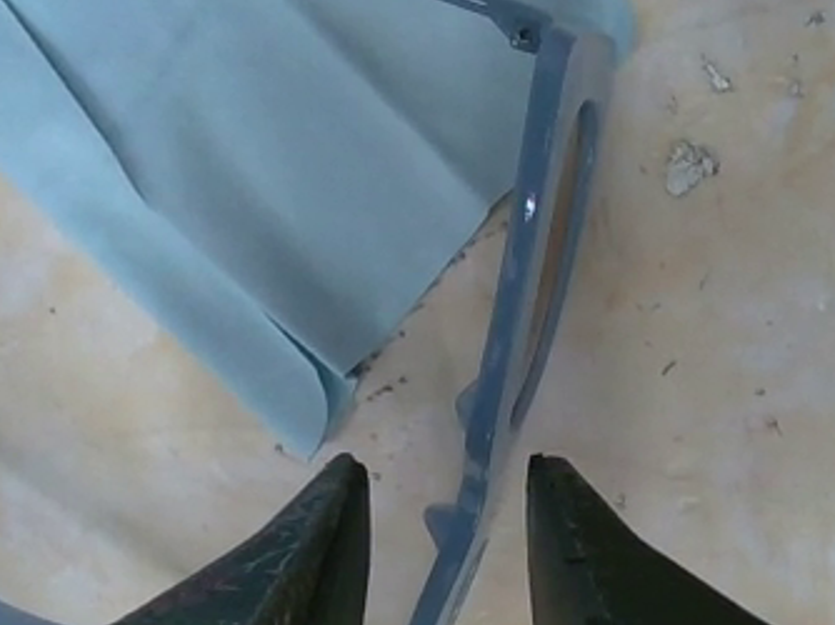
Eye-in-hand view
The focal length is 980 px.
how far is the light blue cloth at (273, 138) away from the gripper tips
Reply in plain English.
Looks like 7.2 centimeters.
